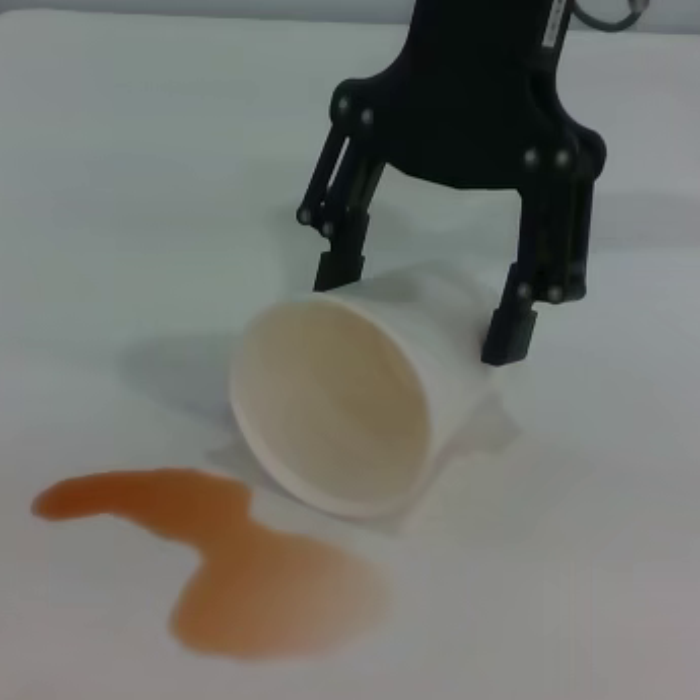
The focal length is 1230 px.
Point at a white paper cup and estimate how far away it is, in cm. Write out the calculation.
Pixel: (358, 382)
Opposite edges: (241, 433), (488, 367)
Size in pixels = sqrt((488 - 241)^2 + (433 - 367)^2) = 256 px
Actual size: about 8.6 cm
Depth = focal length * actual size / size in pixels = 1230 * 8.6 / 256 = 41.3 cm
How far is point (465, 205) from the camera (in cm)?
60.5
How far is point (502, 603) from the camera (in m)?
0.355
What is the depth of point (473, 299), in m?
0.432
